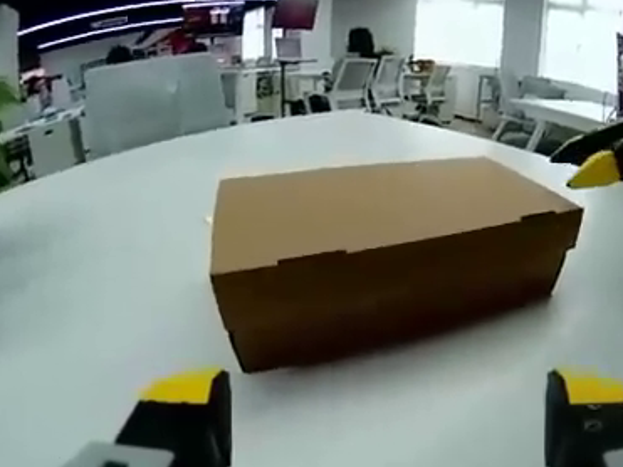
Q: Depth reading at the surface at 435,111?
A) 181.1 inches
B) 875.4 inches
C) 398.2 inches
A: A
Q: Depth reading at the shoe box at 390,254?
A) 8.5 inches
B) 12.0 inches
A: A
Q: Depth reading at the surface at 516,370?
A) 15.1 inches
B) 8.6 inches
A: B
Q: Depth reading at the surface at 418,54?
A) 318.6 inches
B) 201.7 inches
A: B
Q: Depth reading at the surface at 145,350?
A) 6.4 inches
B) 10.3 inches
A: B
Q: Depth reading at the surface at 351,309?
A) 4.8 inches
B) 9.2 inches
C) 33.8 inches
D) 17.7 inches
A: B
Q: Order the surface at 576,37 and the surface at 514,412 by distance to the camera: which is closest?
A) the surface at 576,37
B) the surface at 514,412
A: B
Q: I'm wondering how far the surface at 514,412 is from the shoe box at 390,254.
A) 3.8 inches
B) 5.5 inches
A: B
